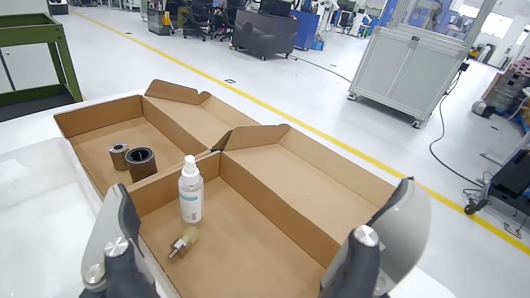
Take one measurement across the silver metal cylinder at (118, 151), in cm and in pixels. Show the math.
Physical span: about 5.8 cm
Edge pixels: (118, 142), (118, 170)
Span in the image = 170 - 142 = 28 px
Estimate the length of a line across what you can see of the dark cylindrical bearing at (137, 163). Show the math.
Physical span: about 5.0 cm
Edge pixels: (127, 167), (154, 158)
Span in the image = sqrt((154 - 127)^2 + (167 - 158)^2) = 28 px
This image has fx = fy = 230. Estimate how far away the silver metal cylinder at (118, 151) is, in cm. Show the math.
Depth = focal length * physical span / span in the image = 230 * 5.8 / 28 = 47.6 cm
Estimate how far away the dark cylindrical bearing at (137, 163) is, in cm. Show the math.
Depth = focal length * physical span / span in the image = 230 * 5.0 / 28 = 41.1 cm
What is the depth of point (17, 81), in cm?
143.4
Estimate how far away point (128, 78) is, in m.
2.198
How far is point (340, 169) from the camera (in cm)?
53.3
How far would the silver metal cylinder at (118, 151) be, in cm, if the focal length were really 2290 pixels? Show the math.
Depth = focal length * physical span / span in the image = 2290 * 5.8 / 28 = 474.4 cm
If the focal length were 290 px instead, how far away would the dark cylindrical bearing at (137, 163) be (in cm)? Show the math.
Depth = focal length * physical span / span in the image = 290 * 5.0 / 28 = 51.8 cm
